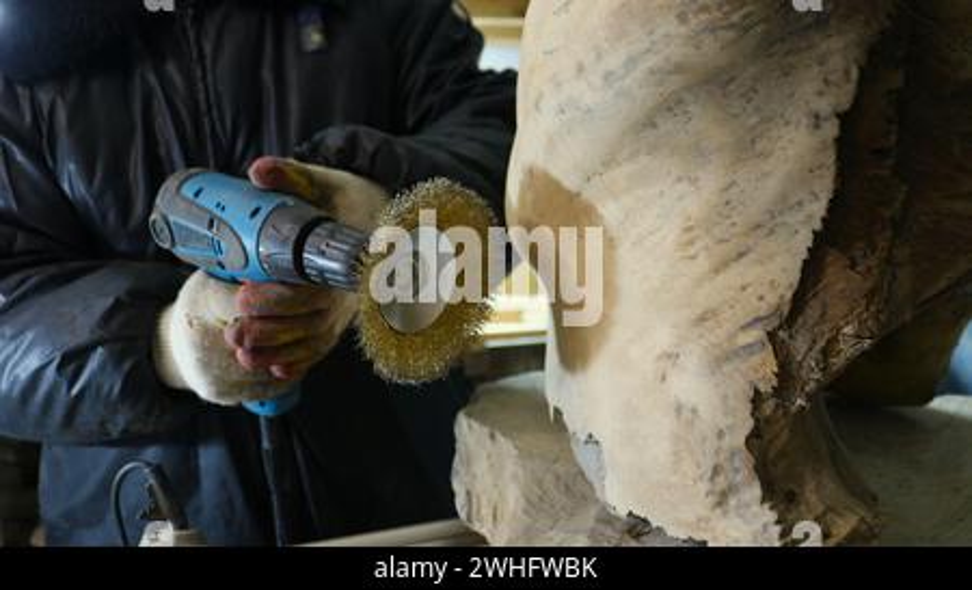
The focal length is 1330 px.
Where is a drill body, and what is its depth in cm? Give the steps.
Position in the image: (253, 240)
Edges: (160, 191), (351, 290)
Size in the image = sqrt((351 - 160)^2 + (290 - 191)^2) = 215 px
True size: about 13.6 cm
Distance = focal length * true size / size in the image = 1330 * 13.6 / 215 = 84.1 cm
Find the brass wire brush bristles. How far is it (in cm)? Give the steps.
Position in the image: (452, 318)
Edges: (405, 383), (450, 182)
Size in the image = sqrt((450 - 405)^2 + (383 - 182)^2) = 206 px
True size: about 12.8 cm
Distance = focal length * true size / size in the image = 1330 * 12.8 / 206 = 82.6 cm
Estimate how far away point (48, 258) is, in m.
1.026
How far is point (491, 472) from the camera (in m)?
0.974
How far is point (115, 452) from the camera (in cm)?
107.9
